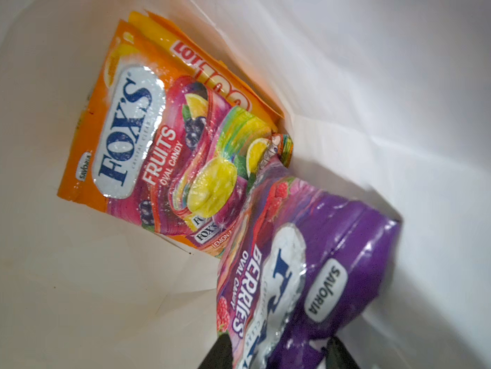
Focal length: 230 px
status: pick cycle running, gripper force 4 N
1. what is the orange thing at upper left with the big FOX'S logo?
a packet of fruit candy
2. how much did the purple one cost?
can't tell from the photo
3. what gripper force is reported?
The reported gripper force is 4 N.
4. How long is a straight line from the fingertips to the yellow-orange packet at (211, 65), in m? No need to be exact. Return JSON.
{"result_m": 0.17}
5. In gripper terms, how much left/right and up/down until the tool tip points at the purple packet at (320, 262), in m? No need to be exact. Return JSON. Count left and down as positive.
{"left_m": -0.02, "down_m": -0.04}
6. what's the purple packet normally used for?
It's for holding candy to eat.
